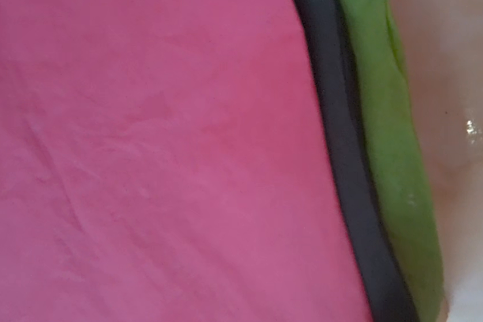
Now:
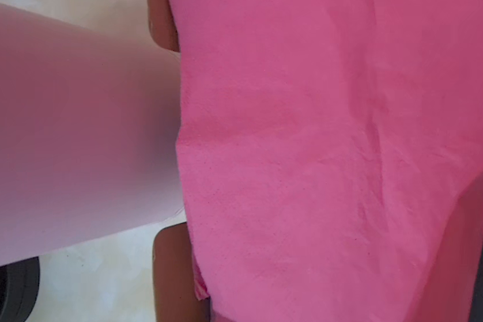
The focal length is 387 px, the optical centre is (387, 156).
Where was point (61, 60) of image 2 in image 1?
out of view
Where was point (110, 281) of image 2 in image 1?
out of view
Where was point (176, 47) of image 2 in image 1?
out of view
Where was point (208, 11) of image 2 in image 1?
out of view
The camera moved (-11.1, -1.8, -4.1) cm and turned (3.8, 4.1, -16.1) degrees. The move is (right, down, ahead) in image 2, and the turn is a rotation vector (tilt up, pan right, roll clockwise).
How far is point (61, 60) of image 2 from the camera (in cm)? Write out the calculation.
Same point in image 1: out of view, so can't triangulate
Depth ≈ 15.4 cm
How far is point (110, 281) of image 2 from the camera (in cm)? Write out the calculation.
Same point in image 1: out of view, so can't triangulate
Depth ≈ 25.0 cm
